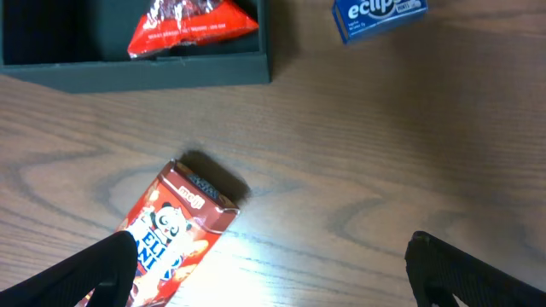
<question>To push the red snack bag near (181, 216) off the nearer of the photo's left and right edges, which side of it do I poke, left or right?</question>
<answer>right</answer>
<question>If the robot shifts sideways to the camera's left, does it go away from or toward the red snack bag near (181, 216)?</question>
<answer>toward</answer>
